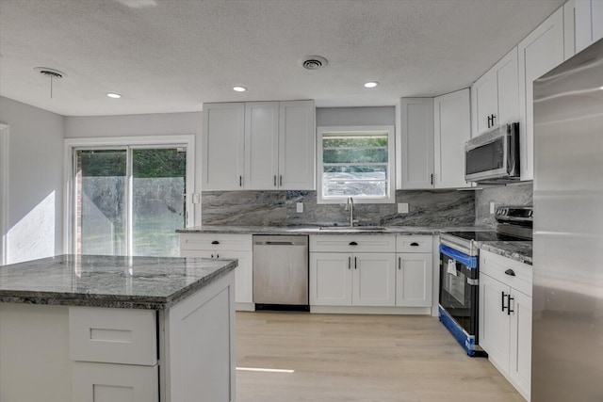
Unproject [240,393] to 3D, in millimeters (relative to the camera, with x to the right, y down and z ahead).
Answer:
(-383, 1216, 1911)

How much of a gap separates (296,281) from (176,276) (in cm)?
207

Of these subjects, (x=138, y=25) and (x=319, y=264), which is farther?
(x=319, y=264)

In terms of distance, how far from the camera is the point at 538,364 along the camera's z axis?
1.26 meters

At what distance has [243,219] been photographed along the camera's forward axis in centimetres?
391

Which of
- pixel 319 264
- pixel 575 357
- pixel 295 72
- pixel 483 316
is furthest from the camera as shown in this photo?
pixel 319 264

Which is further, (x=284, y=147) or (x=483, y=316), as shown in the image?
(x=284, y=147)

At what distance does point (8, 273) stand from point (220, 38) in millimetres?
1824

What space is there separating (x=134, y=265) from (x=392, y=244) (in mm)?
2408

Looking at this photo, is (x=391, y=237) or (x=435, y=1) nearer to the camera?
(x=435, y=1)

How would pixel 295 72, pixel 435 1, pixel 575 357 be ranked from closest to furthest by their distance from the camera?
pixel 575 357
pixel 435 1
pixel 295 72

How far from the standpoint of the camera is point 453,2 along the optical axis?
1.77 m

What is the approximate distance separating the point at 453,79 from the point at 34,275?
3400 mm

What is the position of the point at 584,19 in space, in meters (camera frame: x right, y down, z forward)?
(1.30, -0.84, 1.40)

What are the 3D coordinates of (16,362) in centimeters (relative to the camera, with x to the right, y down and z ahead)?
(-107, 61, 114)

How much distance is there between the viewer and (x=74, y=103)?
359 centimetres

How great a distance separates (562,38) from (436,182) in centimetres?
174

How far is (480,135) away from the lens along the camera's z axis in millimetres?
2605

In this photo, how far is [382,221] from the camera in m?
3.74

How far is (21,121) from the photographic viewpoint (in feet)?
11.8

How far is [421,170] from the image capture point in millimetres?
3418

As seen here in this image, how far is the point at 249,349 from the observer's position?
247cm

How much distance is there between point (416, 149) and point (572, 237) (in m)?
2.50
